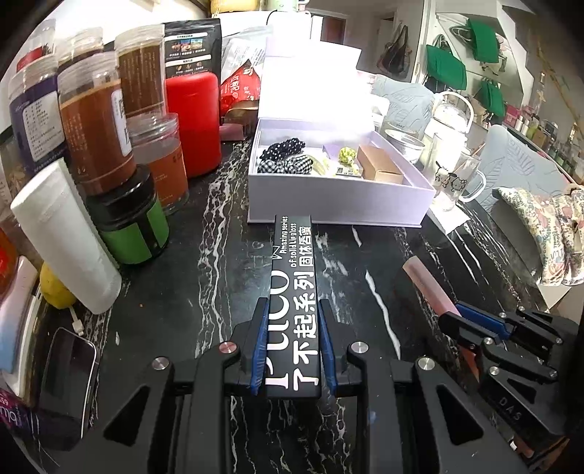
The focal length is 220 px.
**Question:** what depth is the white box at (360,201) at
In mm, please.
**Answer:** roughly 230 millimetres

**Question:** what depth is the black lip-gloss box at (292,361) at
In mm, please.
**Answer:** roughly 93 millimetres

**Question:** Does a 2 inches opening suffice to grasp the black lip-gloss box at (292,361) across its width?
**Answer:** yes

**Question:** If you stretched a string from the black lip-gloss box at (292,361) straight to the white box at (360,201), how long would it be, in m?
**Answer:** roughly 0.186 metres

